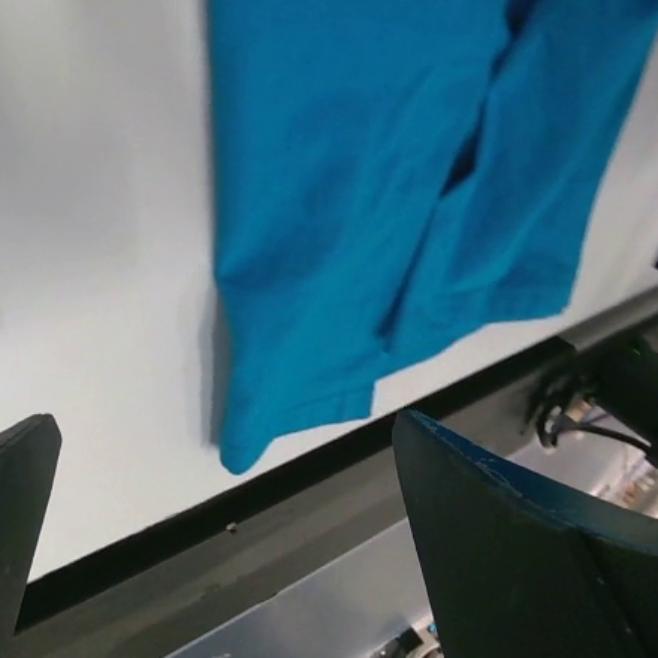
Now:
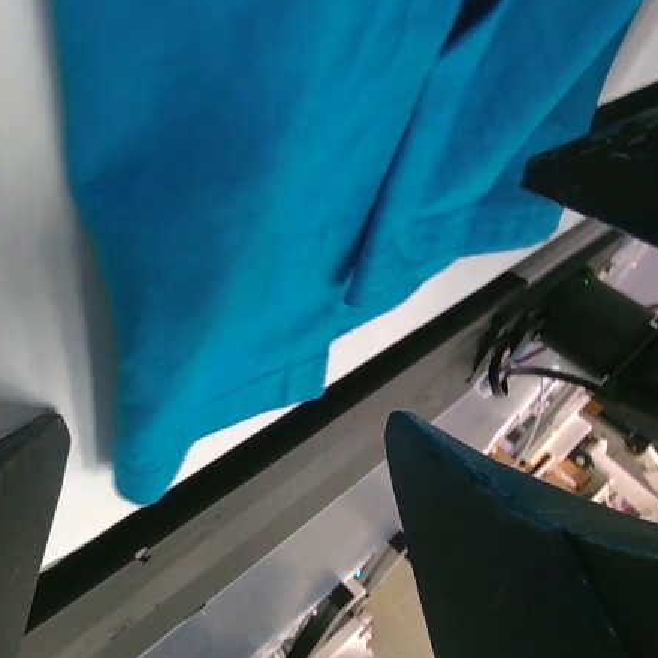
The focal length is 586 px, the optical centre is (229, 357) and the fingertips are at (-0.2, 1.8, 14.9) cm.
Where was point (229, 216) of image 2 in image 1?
[300, 293]
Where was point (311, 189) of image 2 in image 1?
[354, 277]
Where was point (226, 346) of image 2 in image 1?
[299, 371]
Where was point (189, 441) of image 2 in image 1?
[271, 435]
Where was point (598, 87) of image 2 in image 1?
[584, 206]
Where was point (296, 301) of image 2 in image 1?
[348, 347]
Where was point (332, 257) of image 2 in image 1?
[373, 319]
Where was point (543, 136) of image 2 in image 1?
[540, 238]
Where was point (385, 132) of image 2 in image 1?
[403, 244]
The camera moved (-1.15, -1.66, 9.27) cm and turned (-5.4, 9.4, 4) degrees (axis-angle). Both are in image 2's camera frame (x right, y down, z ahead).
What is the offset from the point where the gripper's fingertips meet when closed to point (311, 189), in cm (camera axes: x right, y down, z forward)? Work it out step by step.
Same point in image 1: (354, 277)
Lens distortion: small
Corrected for the turn = (354, 277) rotated by (5.4, -9.4, -4) degrees = (250, 217)
Shift in x = 250 − 311 = -61 px
Pixels from centre = 250 − 229 = 21 px
Depth = (focal length × move right − pixels from centre × move ahead) ÷ shift = (586 × (-1.15) − 21 × 9.27) ÷ (-61) = (-673.9 − 194.67) ÷ (-61) = -868.57 ÷ (-61) = 14.2 cm
Right of the camera = (x − centre x) × depth ÷ focal length = (311 − 229) × 14.2 ÷ 586 = 2.0 cm
Down from the camera = (y − centre y) × depth ÷ focal length = (189 − 357) × 14.2 ÷ 586 = -4.1 cm
From the fingertips = (right, down, depth) − fingertips = (2.0, -4.1, 14.2) − (-0.2, 1.8, 14.9) = (2.2, -5.9, -0.7) cm
Is that point where the fingertips would close? no
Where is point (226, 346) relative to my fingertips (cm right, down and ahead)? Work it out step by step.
Same point in image 1: (299, 371)
Lens distortion: small
Corrected for the turn = (299, 371) rotated by (5.4, -9.4, -4) degrees = (201, 314)
Shift in y = 314 − 346 = -32 px
Pixels from centre = 314 − 357 = -43 px
Depth = (focal length × move down − pixels from centre × move ahead) ÷ shift = (586 × (-1.66) − (-43) × 9.27) ÷ (-32) = (-972.76 − (-398.61)) ÷ (-32) = -574.15 ÷ (-32) = 17.9 cm
Right of the camera = (x − centre x) × depth ÷ focal length = (226 − 229) × 17.9 ÷ 586 = -0.1 cm
Down from the camera = (y − centre y) × depth ÷ focal length = (346 − 357) × 17.9 ÷ 586 = -0.3 cm
From the fingertips = (right, down, depth) − fingertips = (-0.1, -0.3, 17.9) − (-0.2, 1.8, 14.9) = (0.1, -2.1, 3.0) cm
Is that point where the fingertips would close? no
